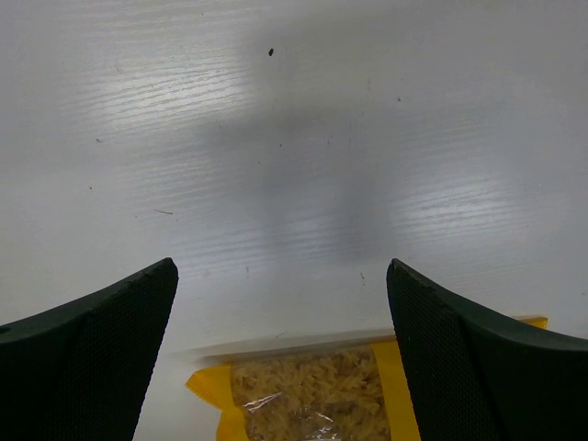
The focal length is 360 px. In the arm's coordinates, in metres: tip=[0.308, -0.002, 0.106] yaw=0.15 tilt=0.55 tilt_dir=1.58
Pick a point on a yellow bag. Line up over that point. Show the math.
Yellow bag: pixel (345, 394)
Spot straight below the gripper: (273, 201)
Gap right in the picture ≈ 0.050 m
Gap up in the picture ≈ -0.139 m
Picture right, in the arm's axes = (cos(yaw), sin(yaw)) = (cos(0.15), sin(0.15)) = (0.989, 0.149)
Picture up, in the arm's axes = (-sin(yaw), cos(yaw)) = (-0.149, 0.989)
Move = gap right * picture right + gap up * picture up = 0.050 * (0.989, 0.149) + (-0.139) * (-0.149, 0.989) = (0.070, -0.130) m
Target = tip + move = (0.308, -0.002) + (0.070, -0.130) = (0.378, -0.132) m
Length of the move = sqrt(0.070^2 + (-0.130)^2) = 0.148 m
Lined up before moving (within 0.02 m)? 0.148 >= 0.02, so no
